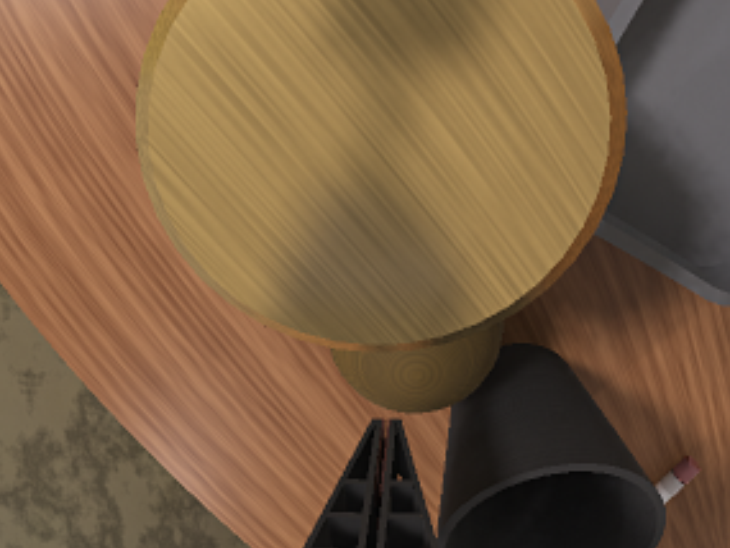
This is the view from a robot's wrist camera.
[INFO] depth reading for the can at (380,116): 7.6 cm
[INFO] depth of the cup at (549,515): 19.9 cm
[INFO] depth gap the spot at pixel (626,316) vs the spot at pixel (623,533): 3.9 cm
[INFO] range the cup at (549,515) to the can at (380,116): 18.1 cm
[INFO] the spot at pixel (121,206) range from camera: 20.1 cm
